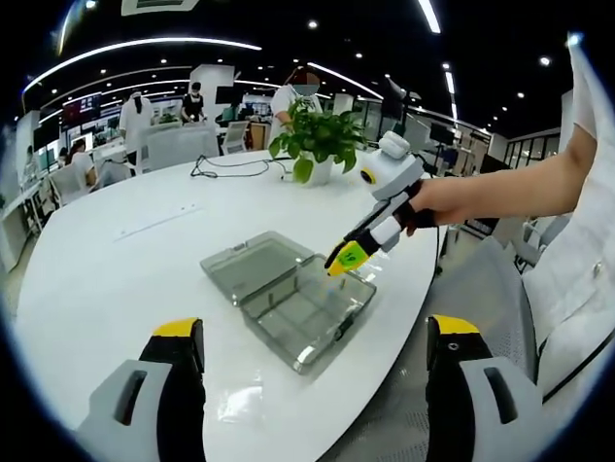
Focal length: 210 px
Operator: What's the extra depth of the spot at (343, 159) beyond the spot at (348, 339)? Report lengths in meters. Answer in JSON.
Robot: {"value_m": 0.443}
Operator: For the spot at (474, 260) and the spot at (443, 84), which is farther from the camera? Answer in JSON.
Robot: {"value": "spot at (443, 84)"}
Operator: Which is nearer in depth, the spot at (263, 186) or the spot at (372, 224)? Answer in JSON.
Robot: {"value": "spot at (372, 224)"}
